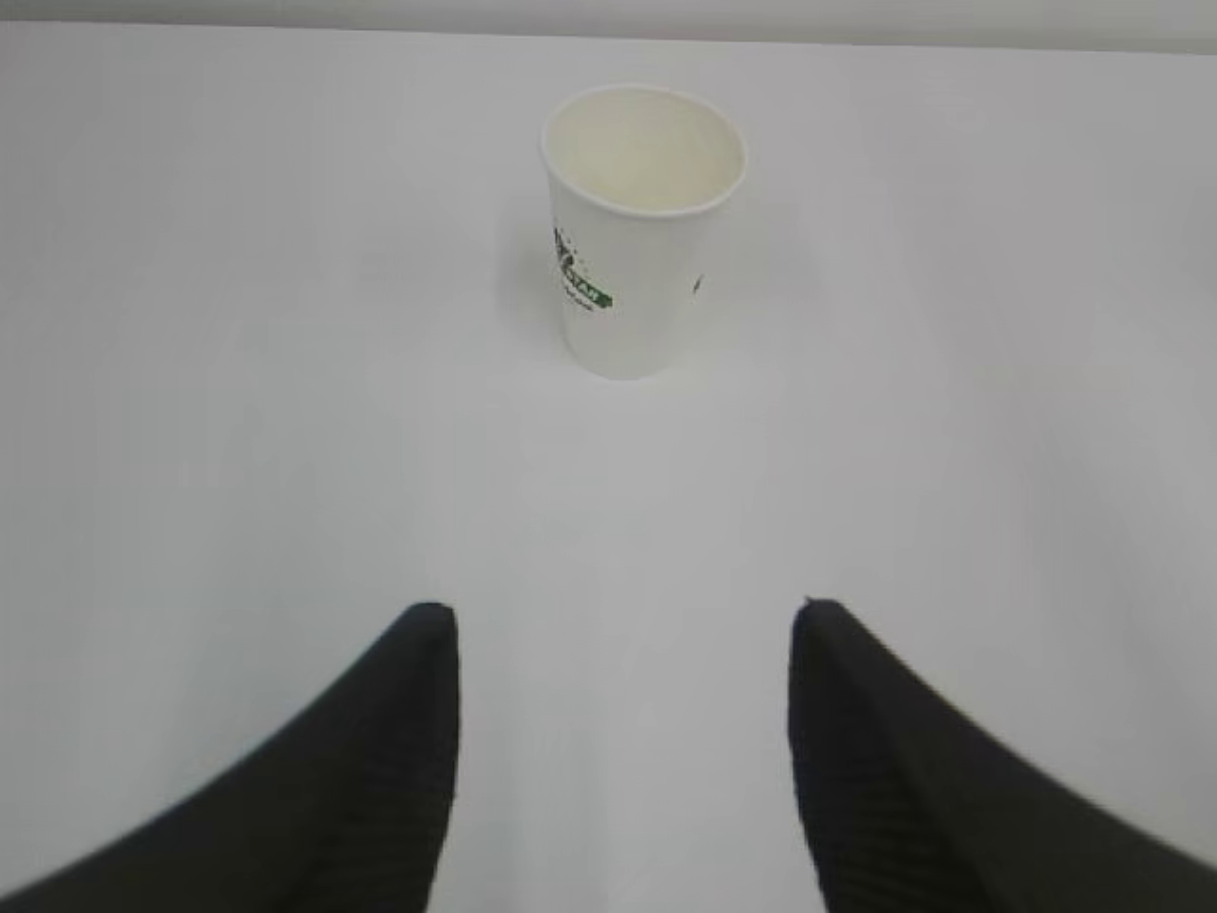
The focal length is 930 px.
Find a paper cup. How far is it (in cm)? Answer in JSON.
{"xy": [643, 162], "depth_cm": 43.5}
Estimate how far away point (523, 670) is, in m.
0.363
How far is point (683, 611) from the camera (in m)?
0.384
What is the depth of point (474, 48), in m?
0.630
